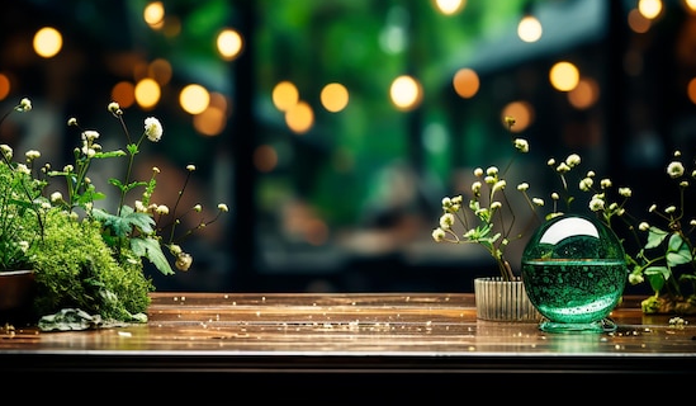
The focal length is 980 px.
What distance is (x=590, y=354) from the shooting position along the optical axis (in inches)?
70.6

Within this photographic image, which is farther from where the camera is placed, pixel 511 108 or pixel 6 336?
pixel 511 108

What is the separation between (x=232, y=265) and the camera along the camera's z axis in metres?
4.65

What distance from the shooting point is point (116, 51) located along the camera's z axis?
466cm

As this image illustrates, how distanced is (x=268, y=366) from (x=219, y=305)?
39.4 inches

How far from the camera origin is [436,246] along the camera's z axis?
466 centimetres

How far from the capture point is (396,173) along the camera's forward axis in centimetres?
466

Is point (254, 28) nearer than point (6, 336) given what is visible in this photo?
No

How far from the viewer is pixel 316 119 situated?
465 cm

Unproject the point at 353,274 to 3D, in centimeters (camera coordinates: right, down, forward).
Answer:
(2, 34, 469)

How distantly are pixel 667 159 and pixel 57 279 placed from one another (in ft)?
10.8

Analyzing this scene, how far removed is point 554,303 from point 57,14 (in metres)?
3.32

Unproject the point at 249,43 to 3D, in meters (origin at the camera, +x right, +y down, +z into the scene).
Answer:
(-0.47, -0.75, 4.62)

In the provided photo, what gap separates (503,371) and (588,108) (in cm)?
310

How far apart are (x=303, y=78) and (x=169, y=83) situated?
2.10 ft

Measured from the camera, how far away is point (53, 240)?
7.47 feet

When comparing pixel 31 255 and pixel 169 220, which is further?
pixel 169 220

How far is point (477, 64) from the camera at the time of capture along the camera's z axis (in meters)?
4.65

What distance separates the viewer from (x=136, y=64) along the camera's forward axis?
4.66 meters

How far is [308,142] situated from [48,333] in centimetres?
269

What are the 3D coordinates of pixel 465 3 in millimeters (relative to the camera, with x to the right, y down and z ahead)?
(558, -945, 4662)
